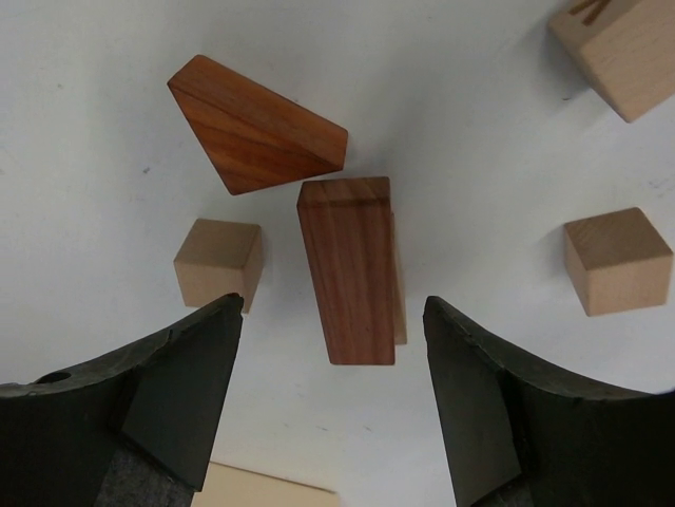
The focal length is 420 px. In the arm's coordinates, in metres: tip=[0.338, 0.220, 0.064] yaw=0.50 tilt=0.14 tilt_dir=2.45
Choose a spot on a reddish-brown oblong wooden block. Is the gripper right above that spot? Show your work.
Reddish-brown oblong wooden block: at (345, 213)
Where the gripper would land: (332, 290)
Error right in the image ≈ 0.004 m
Error up in the image ≈ 0.035 m
Image right, in the arm's axes = (cos(yaw), sin(yaw)) = (cos(0.50), sin(0.50)) = (0.878, 0.479)
Image up, in the arm's axes = (-sin(yaw), cos(yaw)) = (-0.479, 0.878)
Move = error right · image right + error up · image up = 0.004 · (0.878, 0.479) + 0.035 · (-0.479, 0.878) = (-0.013, 0.033) m
Target = tip + move = (0.338, 0.220) + (-0.013, 0.033) = (0.325, 0.253) m
Distance to move = √((-0.013)² + 0.033²) = 0.035 m
Lined up (within 0.02 m)? 0.035 ≥ 0.02, so no
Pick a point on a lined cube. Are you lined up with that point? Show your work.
Lined cube: at (218, 259)
Where the gripper would land: (332, 290)
Error right in the image ≈ -0.050 m
Error up in the image ≈ -0.006 m, ignoring height (the point only appears above the landing spot because of the viewpoint)
Image right, in the arm's axes = (cos(yaw), sin(yaw)) = (cos(0.50), sin(0.50)) = (0.878, 0.479)
Image up, in the arm's axes = (-sin(yaw), cos(yaw)) = (-0.479, 0.878)
Move = error right · image right + error up · image up = -0.050 · (0.878, 0.479) + (-0.006) · (-0.479, 0.878) = (-0.041, -0.029) m
Target = tip + move = (0.338, 0.220) + (-0.041, -0.029) = (0.297, 0.191) m
Distance to move = √((-0.041)² + (-0.029)²) = 0.050 m
Lined up (within 0.02 m)? 0.050 ≥ 0.02, so no
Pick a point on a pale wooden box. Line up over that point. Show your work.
Pale wooden box: at (619, 41)
Where the gripper would land: (332, 290)
Error right in the image ≈ 0.075 m
Error up in the image ≈ 0.082 m
Image right, in the arm's axes = (cos(yaw), sin(yaw)) = (cos(0.50), sin(0.50)) = (0.878, 0.479)
Image up, in the arm's axes = (-sin(yaw), cos(yaw)) = (-0.479, 0.878)
Move = error right · image right + error up · image up = 0.075 · (0.878, 0.479) + 0.082 · (-0.479, 0.878) = (0.027, 0.108) m
Target = tip + move = (0.338, 0.220) + (0.027, 0.108) = (0.365, 0.328) m
Distance to move = √(0.027² + 0.108²) = 0.111 m
Lined up before moving (within 0.02 m)? 0.111 ≥ 0.02, so no
